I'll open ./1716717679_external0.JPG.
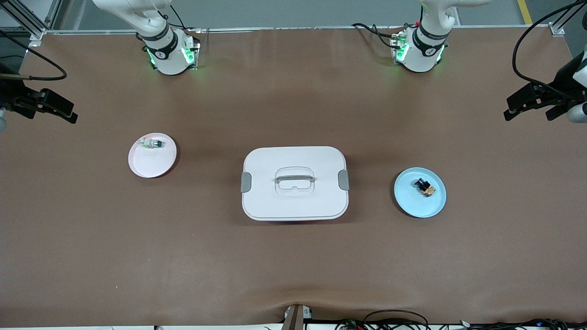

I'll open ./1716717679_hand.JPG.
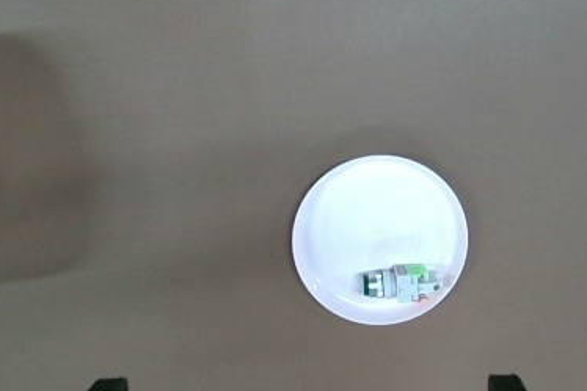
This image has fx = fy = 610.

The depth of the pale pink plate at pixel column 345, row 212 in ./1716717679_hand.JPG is 0.64 m.
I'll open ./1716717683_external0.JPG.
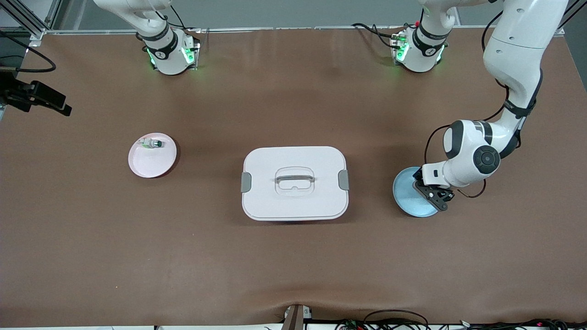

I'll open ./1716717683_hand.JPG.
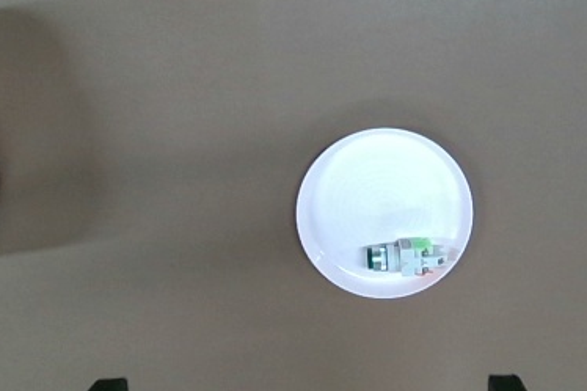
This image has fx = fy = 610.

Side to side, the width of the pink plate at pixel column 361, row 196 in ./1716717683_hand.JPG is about 0.19 m.
